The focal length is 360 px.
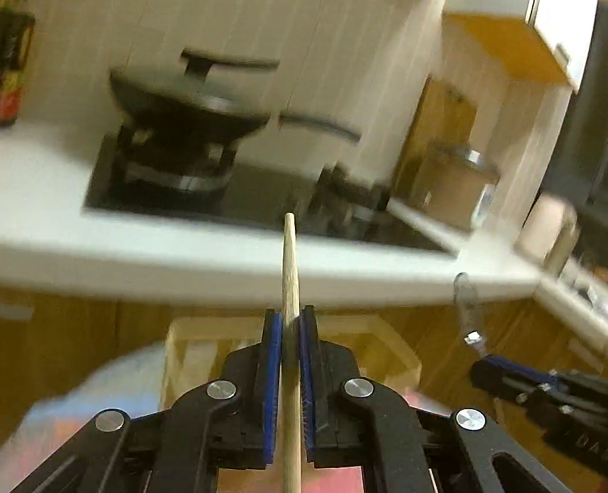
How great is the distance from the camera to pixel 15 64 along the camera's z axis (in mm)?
470

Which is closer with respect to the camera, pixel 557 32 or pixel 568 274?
pixel 557 32

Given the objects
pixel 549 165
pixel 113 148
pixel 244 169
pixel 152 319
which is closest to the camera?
pixel 152 319

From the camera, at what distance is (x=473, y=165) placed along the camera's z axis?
931 mm

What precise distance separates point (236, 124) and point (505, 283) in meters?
0.695

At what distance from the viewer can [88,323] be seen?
354 mm

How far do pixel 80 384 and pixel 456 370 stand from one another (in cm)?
92.9

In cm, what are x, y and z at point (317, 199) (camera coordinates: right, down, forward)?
(2.9, -9.9, 75.6)

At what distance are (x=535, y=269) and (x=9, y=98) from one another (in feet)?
4.863

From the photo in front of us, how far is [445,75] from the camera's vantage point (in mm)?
1128

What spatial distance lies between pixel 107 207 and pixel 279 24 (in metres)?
0.703

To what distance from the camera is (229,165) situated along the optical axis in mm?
678

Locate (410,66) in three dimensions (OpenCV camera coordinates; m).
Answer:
(0.357, -0.594, 1.045)

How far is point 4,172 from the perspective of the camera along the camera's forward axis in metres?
0.366

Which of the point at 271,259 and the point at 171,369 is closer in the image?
the point at 171,369

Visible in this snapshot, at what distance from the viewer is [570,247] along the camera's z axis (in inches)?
36.26

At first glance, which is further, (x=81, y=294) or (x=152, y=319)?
(x=152, y=319)

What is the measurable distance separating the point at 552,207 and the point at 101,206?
130.5 cm

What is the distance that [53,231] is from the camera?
304mm

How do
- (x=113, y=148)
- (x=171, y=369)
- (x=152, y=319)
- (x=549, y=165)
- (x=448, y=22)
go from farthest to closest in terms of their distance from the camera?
(x=549, y=165) > (x=448, y=22) > (x=113, y=148) > (x=152, y=319) > (x=171, y=369)

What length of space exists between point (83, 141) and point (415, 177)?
3.398 feet

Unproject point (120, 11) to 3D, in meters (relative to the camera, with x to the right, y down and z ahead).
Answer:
(-0.424, -0.545, 0.619)

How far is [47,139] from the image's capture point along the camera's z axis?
543mm
